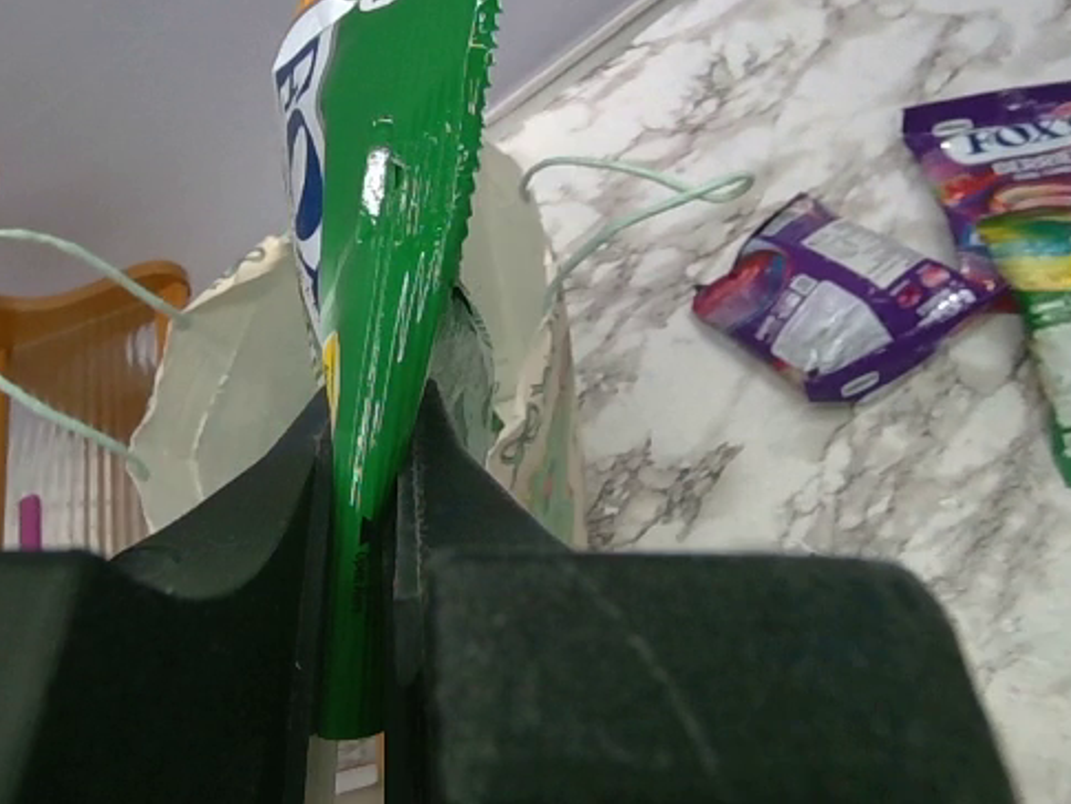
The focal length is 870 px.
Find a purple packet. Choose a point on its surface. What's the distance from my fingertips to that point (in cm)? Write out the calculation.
Where the fingertips would meet: pixel (376, 397), depth: about 14.9 cm
Purple packet: pixel (844, 310), depth: about 52.7 cm
Forward = object depth - fingertip depth = 52.7 - 14.9 = 37.8 cm
Right of the fingertips: about 26.8 cm
Down from the fingertips: about -0.6 cm
Straight-line distance = sqrt(forward^2 + right^2 + down^2) = sqrt(37.8^2 + 26.8^2 + (-0.6)^2) = 46.3 cm
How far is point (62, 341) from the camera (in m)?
0.557
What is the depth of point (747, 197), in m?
0.643
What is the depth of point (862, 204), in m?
0.613
